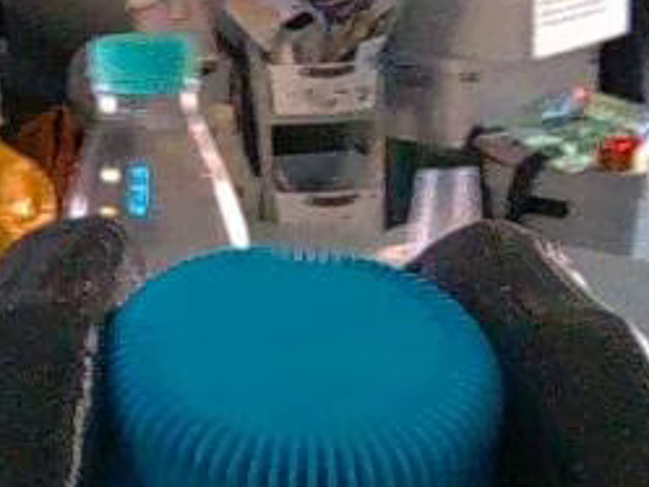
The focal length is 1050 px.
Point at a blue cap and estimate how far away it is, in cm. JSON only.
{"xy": [306, 404], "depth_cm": 7.2}
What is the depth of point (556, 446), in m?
0.067
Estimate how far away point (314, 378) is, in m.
0.075
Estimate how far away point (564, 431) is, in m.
0.067
